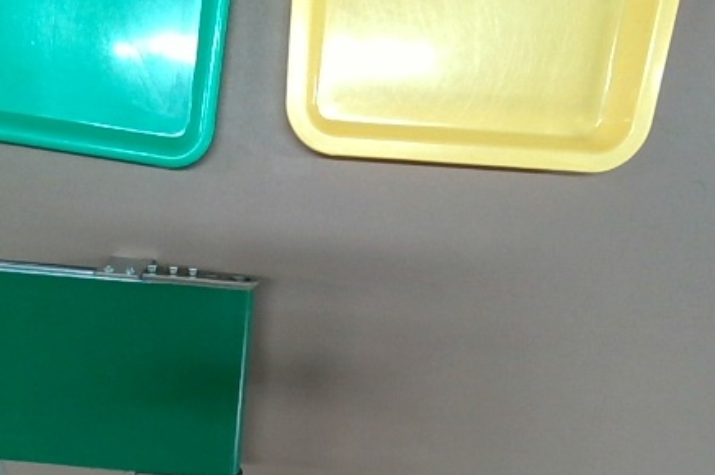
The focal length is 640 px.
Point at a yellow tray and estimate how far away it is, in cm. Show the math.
Location: (499, 48)
Endpoints: (289, 50), (666, 50)
Apparent span = 666 - 289 = 377 px
Real span ≈ 26.3 cm
Distance = focal length * real span / apparent span = 640 * 26.3 / 377 = 44.6 cm
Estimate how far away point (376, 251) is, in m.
0.506
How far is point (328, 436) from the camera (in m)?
0.551
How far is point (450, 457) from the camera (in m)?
0.556
